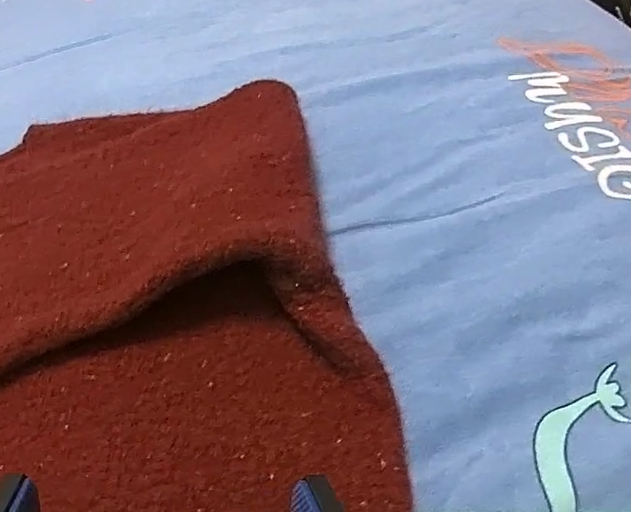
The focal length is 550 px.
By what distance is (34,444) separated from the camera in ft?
0.65

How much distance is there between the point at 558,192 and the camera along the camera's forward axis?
0.30m

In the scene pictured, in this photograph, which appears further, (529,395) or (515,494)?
(529,395)

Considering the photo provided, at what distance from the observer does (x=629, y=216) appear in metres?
0.28

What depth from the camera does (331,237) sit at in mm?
283

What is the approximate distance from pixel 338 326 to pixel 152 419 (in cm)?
8.4

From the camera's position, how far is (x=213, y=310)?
0.24 metres

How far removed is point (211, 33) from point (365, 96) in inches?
7.94

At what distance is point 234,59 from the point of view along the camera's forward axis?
0.44 m

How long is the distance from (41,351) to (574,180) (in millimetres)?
308

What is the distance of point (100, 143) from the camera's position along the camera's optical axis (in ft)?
1.09

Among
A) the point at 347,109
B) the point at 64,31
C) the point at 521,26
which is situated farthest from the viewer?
the point at 64,31

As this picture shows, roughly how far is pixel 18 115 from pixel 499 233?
0.41 metres

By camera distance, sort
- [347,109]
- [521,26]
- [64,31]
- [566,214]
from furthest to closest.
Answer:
[64,31]
[521,26]
[347,109]
[566,214]

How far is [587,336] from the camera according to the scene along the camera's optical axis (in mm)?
230

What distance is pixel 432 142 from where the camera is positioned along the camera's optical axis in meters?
0.33

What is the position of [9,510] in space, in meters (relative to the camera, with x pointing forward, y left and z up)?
(0.081, 0.055, -0.047)

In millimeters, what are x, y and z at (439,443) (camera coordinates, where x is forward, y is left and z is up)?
(203, -52, -71)

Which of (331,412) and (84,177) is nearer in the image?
(331,412)

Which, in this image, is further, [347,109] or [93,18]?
[93,18]

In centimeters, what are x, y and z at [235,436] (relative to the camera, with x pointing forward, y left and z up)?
(19.6, 2.9, -6.8)

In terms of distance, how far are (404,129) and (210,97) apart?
0.15 meters

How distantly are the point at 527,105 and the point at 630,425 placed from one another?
0.779 feet
